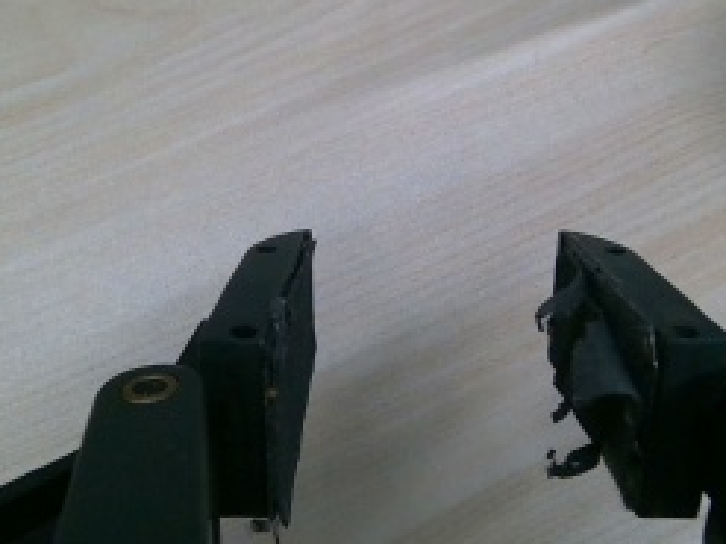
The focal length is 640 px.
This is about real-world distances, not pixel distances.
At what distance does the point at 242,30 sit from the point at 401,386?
0.095m

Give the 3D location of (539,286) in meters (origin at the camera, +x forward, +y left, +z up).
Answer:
(0.134, -0.037, -0.003)

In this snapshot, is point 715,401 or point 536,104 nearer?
point 715,401

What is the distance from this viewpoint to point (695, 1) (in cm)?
16.4

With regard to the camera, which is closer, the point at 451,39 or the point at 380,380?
the point at 380,380

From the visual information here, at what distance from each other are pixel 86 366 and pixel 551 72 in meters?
0.124

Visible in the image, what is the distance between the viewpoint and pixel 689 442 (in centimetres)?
7.0

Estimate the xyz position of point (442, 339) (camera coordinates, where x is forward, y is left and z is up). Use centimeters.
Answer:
(13.0, -1.6, -1.4)

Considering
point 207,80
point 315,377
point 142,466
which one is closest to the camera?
point 142,466

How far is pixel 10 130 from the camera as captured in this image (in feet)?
0.473

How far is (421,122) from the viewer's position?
0.148 metres

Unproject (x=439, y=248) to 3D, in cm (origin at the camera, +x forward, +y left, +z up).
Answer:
(13.7, -1.7, 0.5)

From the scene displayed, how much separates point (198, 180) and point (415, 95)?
54 millimetres

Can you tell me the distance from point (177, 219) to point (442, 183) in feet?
0.191

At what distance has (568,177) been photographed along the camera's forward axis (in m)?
0.144

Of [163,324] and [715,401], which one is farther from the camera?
[163,324]

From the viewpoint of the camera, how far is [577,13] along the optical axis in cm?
16.1

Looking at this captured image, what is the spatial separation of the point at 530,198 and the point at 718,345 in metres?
0.079

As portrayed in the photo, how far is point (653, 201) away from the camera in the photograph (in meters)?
0.142

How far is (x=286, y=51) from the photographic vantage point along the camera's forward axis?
15.4 cm

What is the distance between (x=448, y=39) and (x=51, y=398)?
12.0cm

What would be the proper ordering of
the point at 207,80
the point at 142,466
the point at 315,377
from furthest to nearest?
the point at 207,80 → the point at 315,377 → the point at 142,466

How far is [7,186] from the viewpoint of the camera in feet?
0.457
